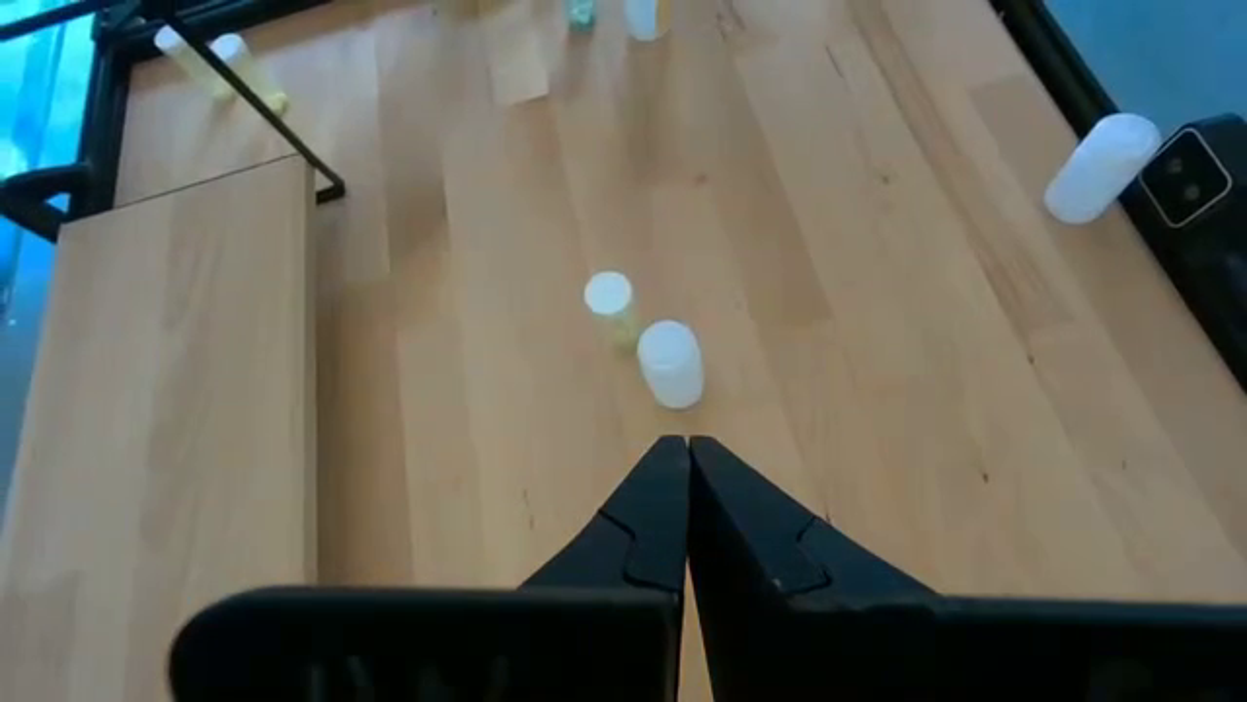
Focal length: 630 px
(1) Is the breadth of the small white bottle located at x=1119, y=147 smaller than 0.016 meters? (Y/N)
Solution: N.
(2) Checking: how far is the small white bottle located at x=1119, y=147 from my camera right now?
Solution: 0.335 meters.
